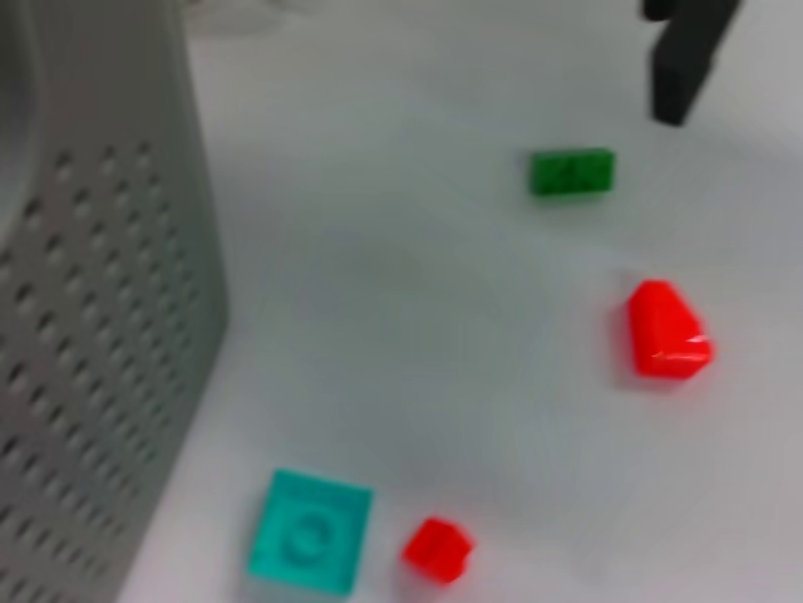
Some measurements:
length estimate for the larger red block at (665, 329) (cm): 3.5
the larger red block at (665, 329) depth from viewpoint (cm): 26.5
the green block at (571, 172) overall length (cm): 3.3
real distance the small red block at (438, 549) to the green block at (571, 172) (cm): 15.6
